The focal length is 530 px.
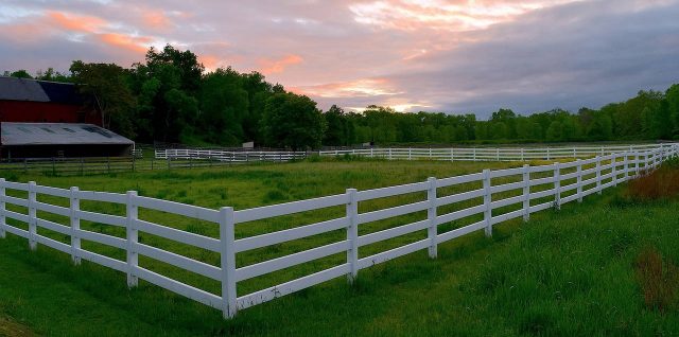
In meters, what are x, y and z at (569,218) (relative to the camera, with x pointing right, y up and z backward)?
(4.81, -1.05, -11.20)

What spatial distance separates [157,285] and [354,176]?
15.3 meters

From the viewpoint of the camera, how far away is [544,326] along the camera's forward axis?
5.00 m

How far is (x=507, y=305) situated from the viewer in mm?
5566

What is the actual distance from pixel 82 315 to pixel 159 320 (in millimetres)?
1111

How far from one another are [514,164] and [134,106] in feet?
173

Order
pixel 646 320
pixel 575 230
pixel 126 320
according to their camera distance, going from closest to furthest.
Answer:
pixel 646 320 < pixel 126 320 < pixel 575 230

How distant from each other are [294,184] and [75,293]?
13.4 meters

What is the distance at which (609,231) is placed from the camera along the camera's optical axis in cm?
870

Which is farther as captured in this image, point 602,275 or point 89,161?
point 89,161

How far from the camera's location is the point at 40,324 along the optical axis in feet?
18.9

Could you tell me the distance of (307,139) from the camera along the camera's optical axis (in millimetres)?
76125

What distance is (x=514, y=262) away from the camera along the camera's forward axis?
22.1ft

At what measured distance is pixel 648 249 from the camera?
708 centimetres

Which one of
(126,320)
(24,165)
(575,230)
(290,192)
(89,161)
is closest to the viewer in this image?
(126,320)

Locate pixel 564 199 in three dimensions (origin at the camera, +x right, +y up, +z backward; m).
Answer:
(5.76, -0.80, -13.67)

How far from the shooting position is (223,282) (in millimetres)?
5461

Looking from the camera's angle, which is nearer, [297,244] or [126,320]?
[126,320]

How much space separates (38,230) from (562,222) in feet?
38.9

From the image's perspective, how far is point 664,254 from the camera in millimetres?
7168

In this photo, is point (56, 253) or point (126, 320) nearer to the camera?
point (126, 320)

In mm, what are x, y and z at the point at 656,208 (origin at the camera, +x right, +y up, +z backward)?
(7215, -906, -12188)

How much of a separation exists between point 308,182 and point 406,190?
13.0 meters
